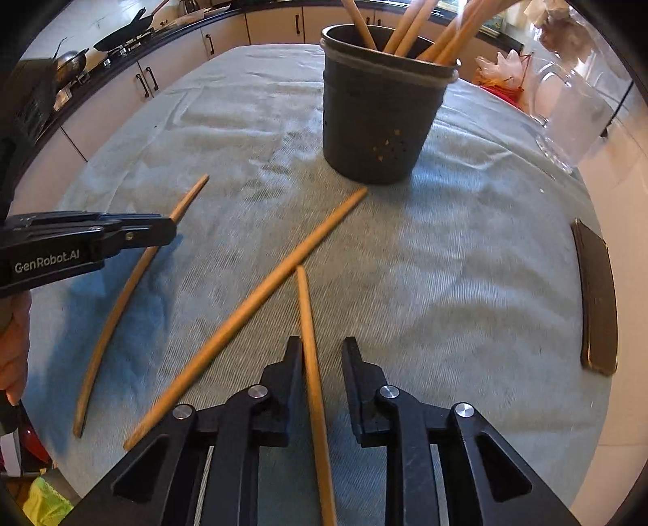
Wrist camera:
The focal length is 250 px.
- Estimate the distance from the camera to the spot at (167, 307). Measure in cm. Number only.
= 13.4
- Estimate the distance from the camera to the spot at (476, 161). Measure in cm. Number only.
= 17.9
- Estimate the distance from the camera to the spot at (456, 202). Measure in cm. Number only.
= 16.0
- Estimate the distance from the camera to the spot at (286, 397). Measure in cm. Number only.
= 7.6
- Estimate the distance from the camera to the spot at (497, 281). Measure in cm. Number only.
= 13.7
- Estimate the distance from the camera to the spot at (367, 378). Measure in cm. Number only.
= 8.7
- Determine the distance from the spot at (367, 378) to the spot at (476, 161). Measure in cm. Number only.
= 21.6
